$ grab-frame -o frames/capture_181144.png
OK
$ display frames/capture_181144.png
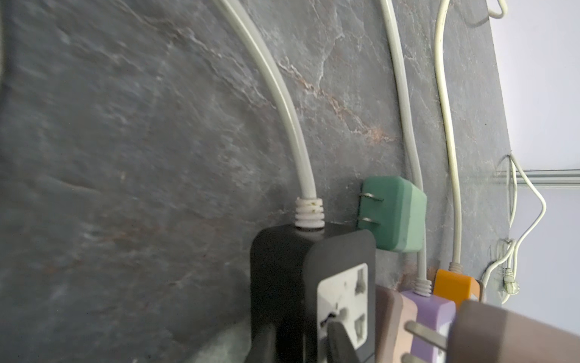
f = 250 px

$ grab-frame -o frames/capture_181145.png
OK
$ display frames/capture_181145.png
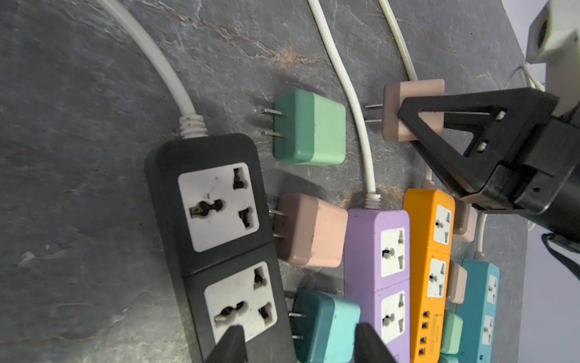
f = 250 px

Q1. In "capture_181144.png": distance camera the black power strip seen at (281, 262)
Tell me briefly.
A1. 3.6 inches or so.

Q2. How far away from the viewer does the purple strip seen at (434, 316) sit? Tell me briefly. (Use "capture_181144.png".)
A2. Maybe 7.0 inches.

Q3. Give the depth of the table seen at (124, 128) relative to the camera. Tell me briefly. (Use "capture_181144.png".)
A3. Approximately 3.1 inches.

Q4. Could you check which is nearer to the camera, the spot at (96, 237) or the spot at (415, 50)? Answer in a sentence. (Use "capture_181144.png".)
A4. Pretty sure it's the spot at (96, 237).

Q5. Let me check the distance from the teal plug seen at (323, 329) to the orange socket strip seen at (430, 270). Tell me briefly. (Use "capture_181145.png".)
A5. Best guess: 5.3 inches.

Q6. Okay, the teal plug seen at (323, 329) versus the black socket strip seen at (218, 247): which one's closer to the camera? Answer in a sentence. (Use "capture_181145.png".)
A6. It looks like the black socket strip is nearer.

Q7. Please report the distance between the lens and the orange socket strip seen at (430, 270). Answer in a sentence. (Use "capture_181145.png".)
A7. It's about 9.3 inches away.

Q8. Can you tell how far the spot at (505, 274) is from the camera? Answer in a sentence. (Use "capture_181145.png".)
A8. It's 18.2 inches away.

